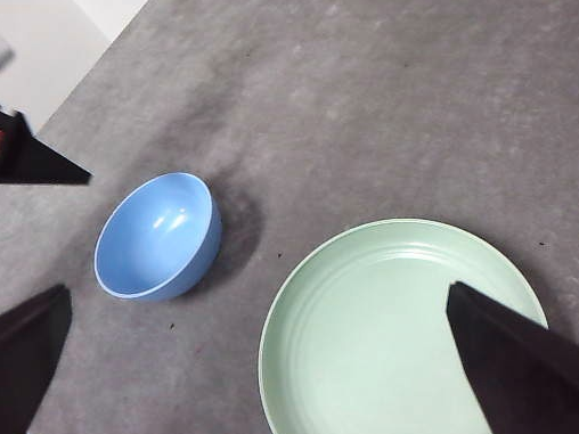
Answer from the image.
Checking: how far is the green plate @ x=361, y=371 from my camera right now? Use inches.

14.6 inches

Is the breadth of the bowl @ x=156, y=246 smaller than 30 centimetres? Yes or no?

yes

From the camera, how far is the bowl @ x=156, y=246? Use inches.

21.1 inches

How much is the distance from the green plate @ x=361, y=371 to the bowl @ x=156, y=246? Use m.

0.253 metres

